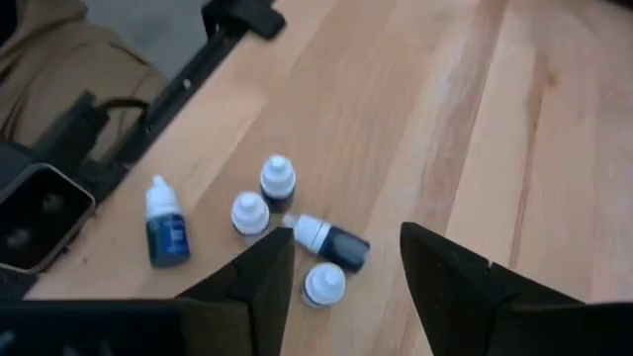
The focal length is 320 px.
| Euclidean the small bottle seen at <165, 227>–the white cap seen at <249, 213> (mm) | 48 |
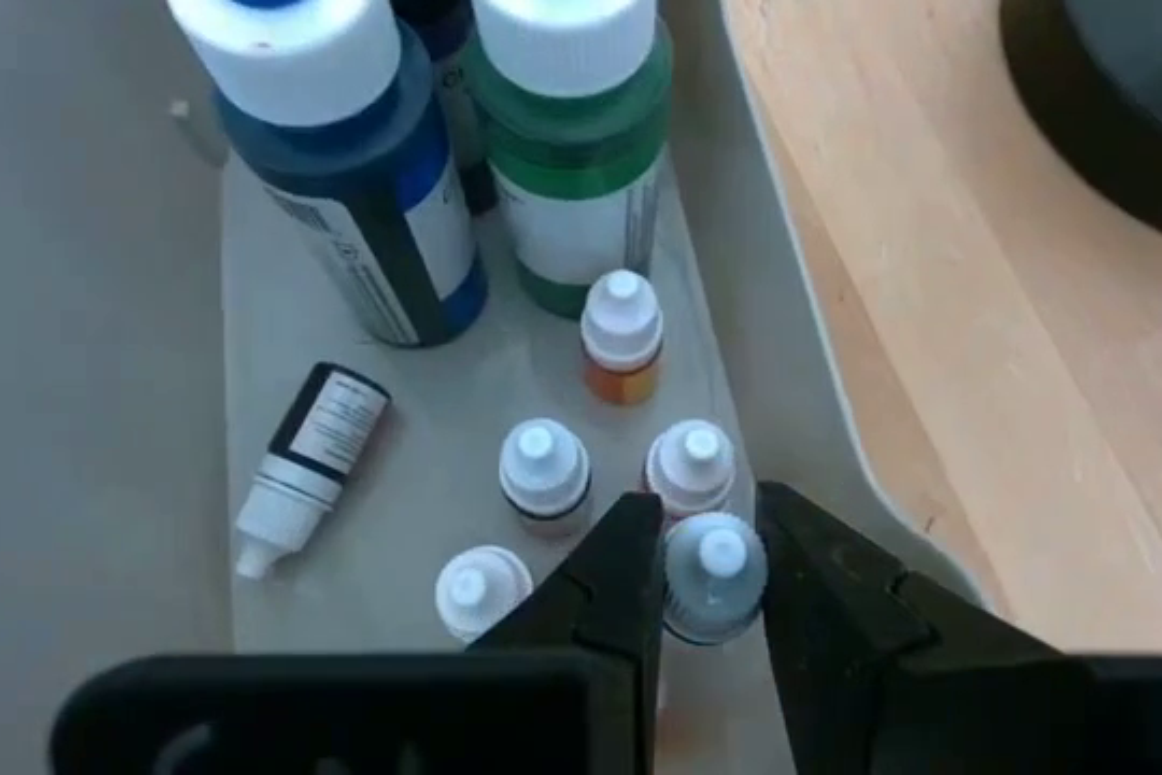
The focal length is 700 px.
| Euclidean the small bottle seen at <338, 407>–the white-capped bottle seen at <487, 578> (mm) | 56 |
